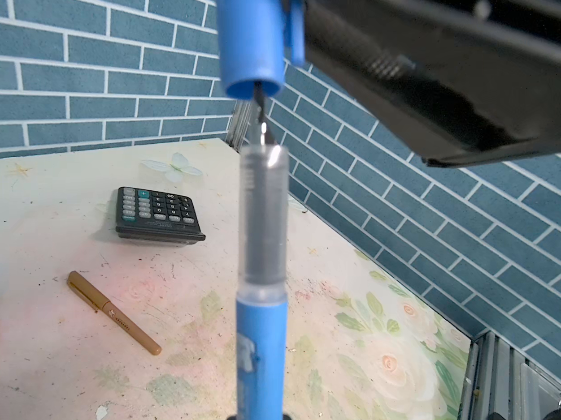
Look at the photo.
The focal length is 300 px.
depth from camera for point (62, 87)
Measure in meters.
approx. 0.466 meters
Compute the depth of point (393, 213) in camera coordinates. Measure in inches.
approx. 26.8 inches
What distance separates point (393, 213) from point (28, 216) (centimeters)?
approx. 65.2 centimeters
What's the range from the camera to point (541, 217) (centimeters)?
approx. 54.9 centimeters
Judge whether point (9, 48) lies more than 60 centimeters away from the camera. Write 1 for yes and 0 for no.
0
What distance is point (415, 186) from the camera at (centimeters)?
approx. 64.6 centimeters
